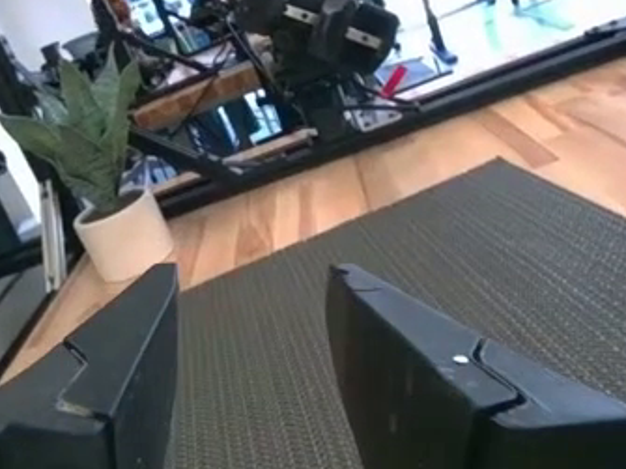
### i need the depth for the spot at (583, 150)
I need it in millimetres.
Approx. 565 millimetres.

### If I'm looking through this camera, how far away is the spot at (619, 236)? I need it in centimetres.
Approx. 43.9 centimetres.

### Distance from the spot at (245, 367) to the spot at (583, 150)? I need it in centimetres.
Approx. 34.8 centimetres.

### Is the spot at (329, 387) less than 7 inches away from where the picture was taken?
No.

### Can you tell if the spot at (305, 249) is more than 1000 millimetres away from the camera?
No.

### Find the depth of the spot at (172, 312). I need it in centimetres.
Approx. 9.3 centimetres.

